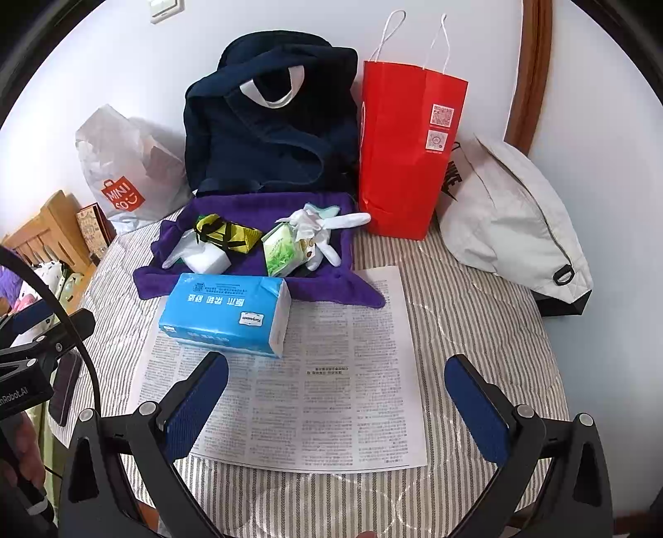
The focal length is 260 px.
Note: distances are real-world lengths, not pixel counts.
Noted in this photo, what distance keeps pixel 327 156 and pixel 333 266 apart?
0.18 m

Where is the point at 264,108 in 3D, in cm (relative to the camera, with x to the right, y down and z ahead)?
(-12.3, -29.7, 35.0)

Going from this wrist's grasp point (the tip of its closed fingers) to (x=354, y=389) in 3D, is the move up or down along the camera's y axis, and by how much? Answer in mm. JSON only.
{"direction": "down", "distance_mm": 84}

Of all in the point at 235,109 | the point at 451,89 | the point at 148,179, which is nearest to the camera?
the point at 451,89

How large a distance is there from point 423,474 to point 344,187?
0.46 m

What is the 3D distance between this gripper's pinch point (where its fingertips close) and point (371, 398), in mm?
166

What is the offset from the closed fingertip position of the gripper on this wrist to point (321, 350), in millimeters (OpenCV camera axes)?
(-19, 47, 173)

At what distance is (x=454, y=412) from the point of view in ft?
0.81

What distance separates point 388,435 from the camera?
0.761 feet

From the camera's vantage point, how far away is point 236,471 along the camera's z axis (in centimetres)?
20.6

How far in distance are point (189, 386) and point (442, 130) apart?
355mm

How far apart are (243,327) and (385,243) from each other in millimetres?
266

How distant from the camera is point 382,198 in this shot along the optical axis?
0.37m

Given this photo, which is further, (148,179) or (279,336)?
(148,179)

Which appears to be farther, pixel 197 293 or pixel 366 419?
pixel 197 293

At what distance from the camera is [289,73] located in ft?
0.95

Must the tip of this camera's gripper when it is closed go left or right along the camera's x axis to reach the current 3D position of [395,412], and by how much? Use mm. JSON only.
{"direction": "right", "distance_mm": 64}

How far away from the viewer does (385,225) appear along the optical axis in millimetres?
403

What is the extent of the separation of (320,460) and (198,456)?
0.14 m

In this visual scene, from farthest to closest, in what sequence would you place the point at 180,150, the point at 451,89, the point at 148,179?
the point at 180,150, the point at 148,179, the point at 451,89

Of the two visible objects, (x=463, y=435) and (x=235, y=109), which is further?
(x=235, y=109)

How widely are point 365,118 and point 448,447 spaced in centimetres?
44.7

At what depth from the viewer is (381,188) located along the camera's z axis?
353 mm

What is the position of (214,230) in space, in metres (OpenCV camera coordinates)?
(-0.204, -0.086, 0.387)

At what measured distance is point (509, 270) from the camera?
0.31 m

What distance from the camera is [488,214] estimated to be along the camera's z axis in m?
0.31

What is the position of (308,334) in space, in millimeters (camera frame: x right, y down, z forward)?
(-35, 66, 317)
